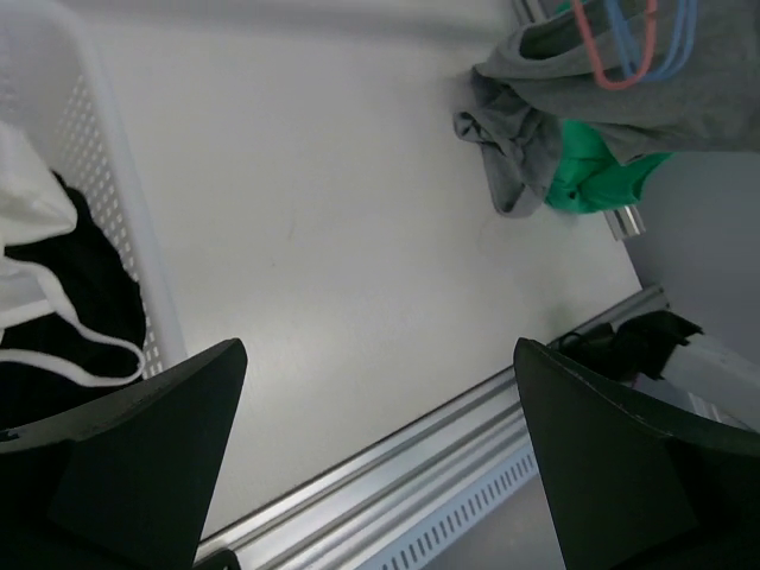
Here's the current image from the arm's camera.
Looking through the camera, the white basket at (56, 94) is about 345 mm away.
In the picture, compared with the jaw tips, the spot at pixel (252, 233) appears higher.
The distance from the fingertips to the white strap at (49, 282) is 210 mm.
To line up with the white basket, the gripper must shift left.
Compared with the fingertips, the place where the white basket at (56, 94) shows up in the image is higher.
